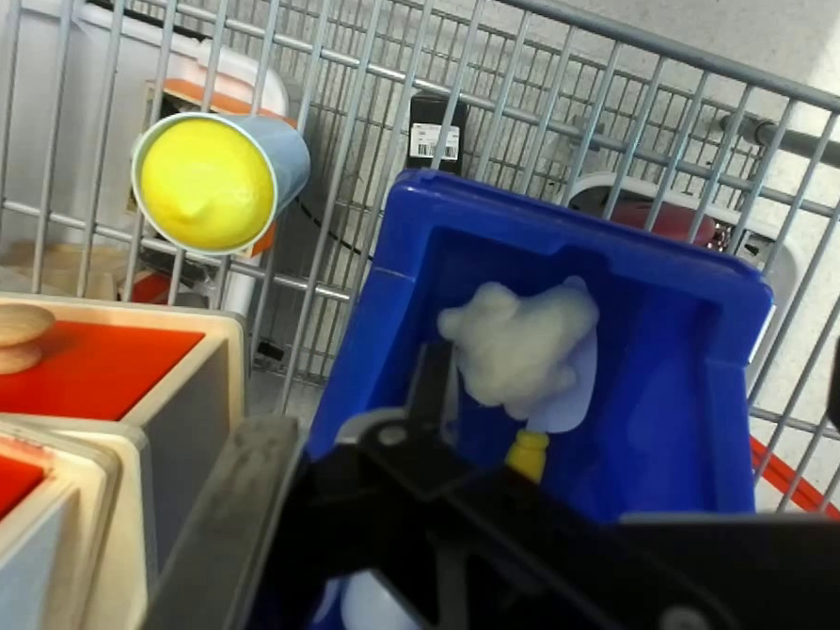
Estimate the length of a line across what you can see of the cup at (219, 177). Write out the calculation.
Real size ≈ 4.8 cm
Endpoints: (215, 255), (224, 115)
Apparent size = sqrt((224 - 215)^2 + (255 - 115)^2) = 140 px
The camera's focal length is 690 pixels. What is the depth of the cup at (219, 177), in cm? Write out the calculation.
Distance = focal length * real size / apparent size = 690 * 4.8 / 140 = 23.7 cm
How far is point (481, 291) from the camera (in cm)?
29.9
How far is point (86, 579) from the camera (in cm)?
22.6
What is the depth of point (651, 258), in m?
0.249
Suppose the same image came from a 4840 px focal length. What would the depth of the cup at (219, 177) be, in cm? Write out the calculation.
Distance = focal length * real size / apparent size = 4840 * 4.8 / 140 = 165.9 cm
